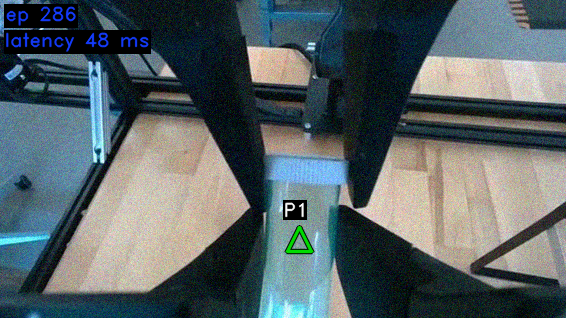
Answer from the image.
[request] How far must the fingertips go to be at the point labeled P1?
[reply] I estimate 1.7 centimeters.
